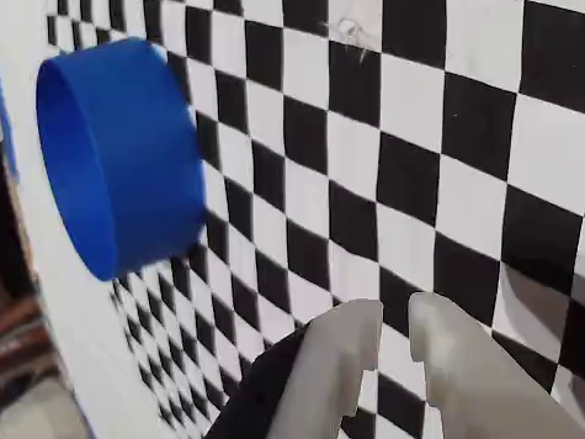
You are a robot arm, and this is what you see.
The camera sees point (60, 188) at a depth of 319 mm.
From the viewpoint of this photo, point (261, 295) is 247 mm away.
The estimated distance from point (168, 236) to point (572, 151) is 176 mm.
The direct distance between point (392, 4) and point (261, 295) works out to 130 mm.
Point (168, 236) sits 263 mm from the camera.
